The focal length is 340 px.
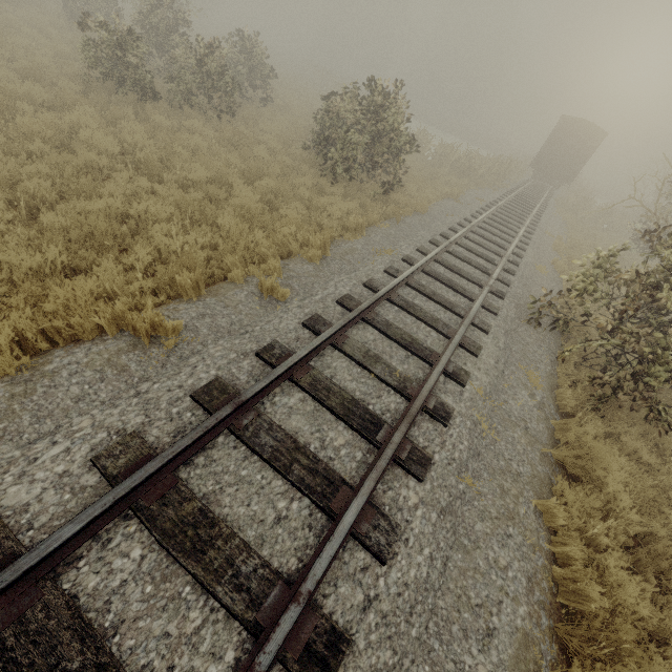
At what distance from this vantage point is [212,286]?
5.85 metres

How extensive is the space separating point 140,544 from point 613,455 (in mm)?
6984

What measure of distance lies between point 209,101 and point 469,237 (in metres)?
11.2

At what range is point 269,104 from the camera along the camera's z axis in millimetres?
18766

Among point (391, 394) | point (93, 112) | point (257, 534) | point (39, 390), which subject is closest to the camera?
point (257, 534)

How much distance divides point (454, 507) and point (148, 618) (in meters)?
2.96

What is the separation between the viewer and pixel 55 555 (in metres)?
2.29

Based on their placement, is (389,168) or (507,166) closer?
(389,168)

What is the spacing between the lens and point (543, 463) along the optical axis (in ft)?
16.0

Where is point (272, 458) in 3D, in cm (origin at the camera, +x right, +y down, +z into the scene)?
(-63, 121, 332)

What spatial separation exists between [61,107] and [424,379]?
484 inches

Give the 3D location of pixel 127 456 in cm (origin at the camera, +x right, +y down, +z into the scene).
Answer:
(-181, 104, 292)

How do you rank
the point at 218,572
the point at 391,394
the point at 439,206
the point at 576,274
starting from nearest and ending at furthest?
the point at 218,572, the point at 391,394, the point at 576,274, the point at 439,206

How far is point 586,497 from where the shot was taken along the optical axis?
476 centimetres

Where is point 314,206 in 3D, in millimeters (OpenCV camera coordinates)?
(-625, -3766, 9758)

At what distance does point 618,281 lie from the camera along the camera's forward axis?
671 centimetres

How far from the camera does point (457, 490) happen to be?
3.88 m

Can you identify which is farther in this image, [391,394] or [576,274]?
[576,274]

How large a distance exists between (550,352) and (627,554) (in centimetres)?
406

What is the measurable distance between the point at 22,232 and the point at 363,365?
5.70 metres

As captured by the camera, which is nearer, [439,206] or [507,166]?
[439,206]

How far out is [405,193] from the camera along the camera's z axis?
1348 centimetres

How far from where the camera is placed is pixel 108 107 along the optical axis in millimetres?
10609
